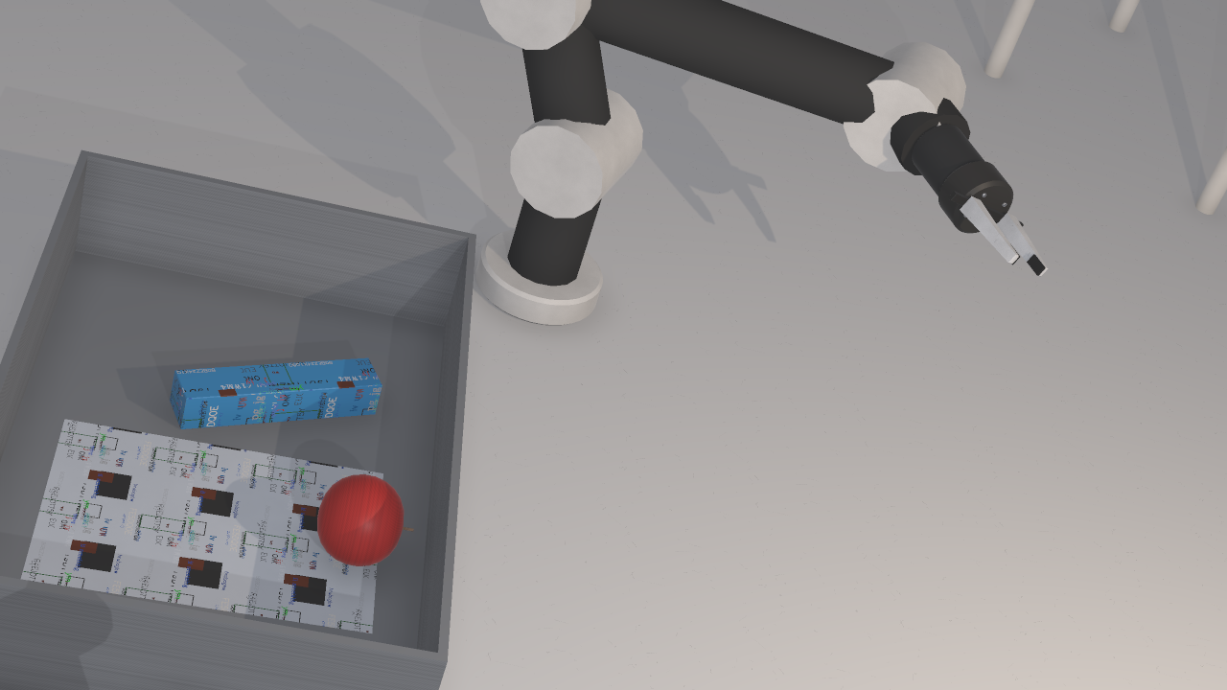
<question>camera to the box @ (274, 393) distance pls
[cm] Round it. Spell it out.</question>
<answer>One hundred eighty-six centimetres</answer>
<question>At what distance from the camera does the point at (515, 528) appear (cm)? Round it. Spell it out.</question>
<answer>One hundred eighty-six centimetres</answer>
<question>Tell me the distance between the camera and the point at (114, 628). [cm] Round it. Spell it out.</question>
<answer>One hundred fifty-one centimetres</answer>
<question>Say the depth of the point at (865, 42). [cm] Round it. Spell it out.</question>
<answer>Two hundred ninety-one centimetres</answer>
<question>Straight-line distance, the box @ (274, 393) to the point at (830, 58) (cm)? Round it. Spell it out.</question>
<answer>Sixty-seven centimetres</answer>
